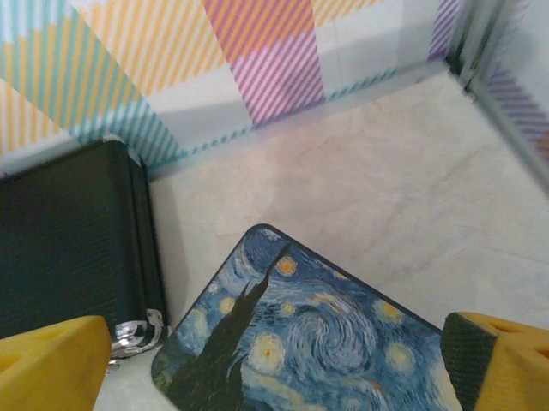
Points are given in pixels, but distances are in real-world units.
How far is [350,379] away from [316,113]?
278 millimetres

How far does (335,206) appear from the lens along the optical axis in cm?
31.7

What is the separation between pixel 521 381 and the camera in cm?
6.6

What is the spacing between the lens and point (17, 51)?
0.259 metres

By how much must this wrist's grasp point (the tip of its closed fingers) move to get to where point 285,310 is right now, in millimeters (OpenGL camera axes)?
(8, -31, -121)

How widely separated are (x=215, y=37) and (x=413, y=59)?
0.228m

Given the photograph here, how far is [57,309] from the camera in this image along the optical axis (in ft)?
0.855

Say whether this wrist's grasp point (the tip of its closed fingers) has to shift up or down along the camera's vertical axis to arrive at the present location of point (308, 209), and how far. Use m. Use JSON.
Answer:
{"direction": "up", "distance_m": 0.032}

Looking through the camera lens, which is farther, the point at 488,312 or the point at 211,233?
the point at 211,233

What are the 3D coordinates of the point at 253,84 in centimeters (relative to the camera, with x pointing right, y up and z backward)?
(-1.8, 12.7, -34.7)

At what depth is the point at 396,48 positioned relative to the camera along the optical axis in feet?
1.180

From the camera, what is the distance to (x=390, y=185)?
315mm

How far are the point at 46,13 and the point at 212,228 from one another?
0.215m

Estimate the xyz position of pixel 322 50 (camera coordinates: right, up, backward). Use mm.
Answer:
(53, 157, -336)

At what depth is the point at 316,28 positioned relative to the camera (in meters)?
0.315

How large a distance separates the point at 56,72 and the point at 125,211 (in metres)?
0.129

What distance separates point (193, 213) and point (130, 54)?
156 millimetres

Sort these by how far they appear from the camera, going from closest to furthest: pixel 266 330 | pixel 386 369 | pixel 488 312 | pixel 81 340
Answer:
pixel 81 340
pixel 386 369
pixel 266 330
pixel 488 312

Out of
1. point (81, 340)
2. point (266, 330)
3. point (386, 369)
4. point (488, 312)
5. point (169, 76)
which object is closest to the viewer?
point (81, 340)

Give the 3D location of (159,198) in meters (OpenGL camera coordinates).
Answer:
(-0.120, 0.009, -0.367)

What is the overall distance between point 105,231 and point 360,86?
0.310 meters

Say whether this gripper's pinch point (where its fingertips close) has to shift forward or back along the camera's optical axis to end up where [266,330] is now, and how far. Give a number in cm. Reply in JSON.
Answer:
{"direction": "forward", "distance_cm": 11.8}

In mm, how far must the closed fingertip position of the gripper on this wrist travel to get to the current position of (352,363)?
123

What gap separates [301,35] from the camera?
0.316 meters

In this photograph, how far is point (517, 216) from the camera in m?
0.279

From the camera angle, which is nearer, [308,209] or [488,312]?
[488,312]
